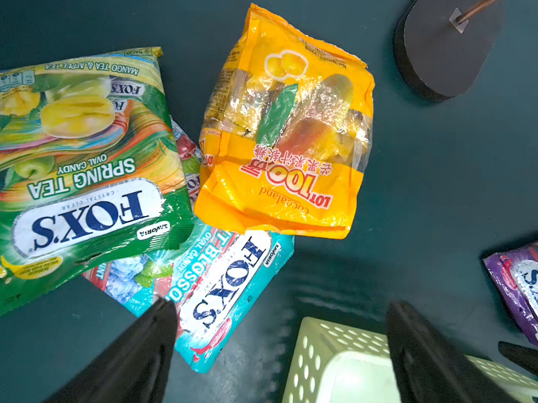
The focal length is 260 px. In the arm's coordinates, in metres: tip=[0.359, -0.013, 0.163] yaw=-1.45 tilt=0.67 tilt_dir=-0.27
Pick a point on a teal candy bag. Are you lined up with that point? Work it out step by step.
Teal candy bag: at (225, 286)
Where the gripper would land, going straight down: (237, 257)
Gap right in the image ≈ -0.010 m
Gap up in the image ≈ -0.022 m
Image right, in the arm's axes = (cos(yaw), sin(yaw)) = (cos(-1.45), sin(-1.45)) = (0.121, -0.993)
Image up, in the arm's axes = (-sin(yaw), cos(yaw)) = (0.993, 0.121)
Move = gap right * image right + gap up * image up = -0.010 * (0.121, -0.993) + (-0.022) * (0.993, 0.121) = (-0.023, 0.007) m
New position = tip + move = (0.359, -0.013) + (-0.023, 0.007) = (0.336, -0.006) m
Length of the move = sqrt((-0.023)^2 + 0.007^2) = 0.024 m
Lined up (within 0.02 m)? 0.024 >= 0.02, so no
